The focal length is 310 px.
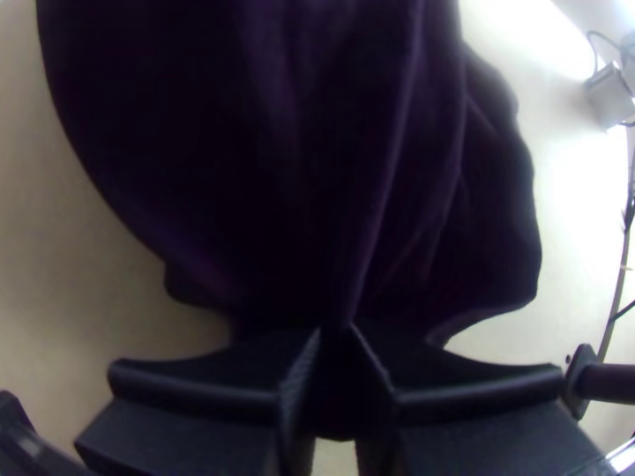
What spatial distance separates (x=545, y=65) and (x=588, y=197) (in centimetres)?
15.2

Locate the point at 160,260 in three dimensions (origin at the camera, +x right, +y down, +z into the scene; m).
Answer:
(-0.065, 0.009, 0.114)

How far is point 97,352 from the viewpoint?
0.097m

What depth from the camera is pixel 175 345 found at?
0.105 metres

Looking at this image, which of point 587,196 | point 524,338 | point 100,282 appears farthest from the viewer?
point 587,196

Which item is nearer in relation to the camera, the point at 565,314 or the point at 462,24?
the point at 565,314

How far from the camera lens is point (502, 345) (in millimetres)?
134

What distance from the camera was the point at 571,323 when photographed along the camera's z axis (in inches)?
5.89

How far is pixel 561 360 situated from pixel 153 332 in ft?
0.771

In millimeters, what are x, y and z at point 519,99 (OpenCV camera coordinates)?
(157, -111, 182)

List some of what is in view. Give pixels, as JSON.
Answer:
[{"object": "t-shirt", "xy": [285, 175]}]

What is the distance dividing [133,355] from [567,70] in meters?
0.471

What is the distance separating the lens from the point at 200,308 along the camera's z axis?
0.373ft

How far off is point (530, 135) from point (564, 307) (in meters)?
0.126

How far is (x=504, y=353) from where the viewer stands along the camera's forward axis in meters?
0.133

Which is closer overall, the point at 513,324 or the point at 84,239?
the point at 84,239

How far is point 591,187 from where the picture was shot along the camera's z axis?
0.187 meters

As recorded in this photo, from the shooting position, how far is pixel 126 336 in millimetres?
101
